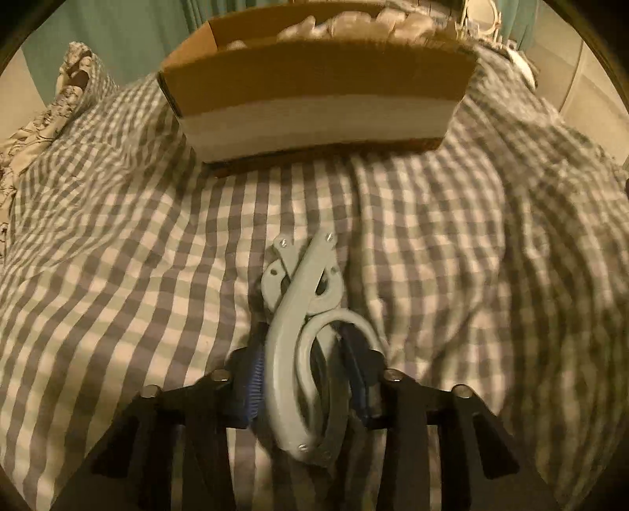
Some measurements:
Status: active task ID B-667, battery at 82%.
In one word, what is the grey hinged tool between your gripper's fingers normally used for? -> Cracking
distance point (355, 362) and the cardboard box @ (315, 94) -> Approximately 150 mm.
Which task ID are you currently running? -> The active task ID is B-667.
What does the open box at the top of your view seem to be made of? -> Brown cardboard
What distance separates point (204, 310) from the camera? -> Its depth is about 124 mm.
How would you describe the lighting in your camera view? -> Fairly dim and soft
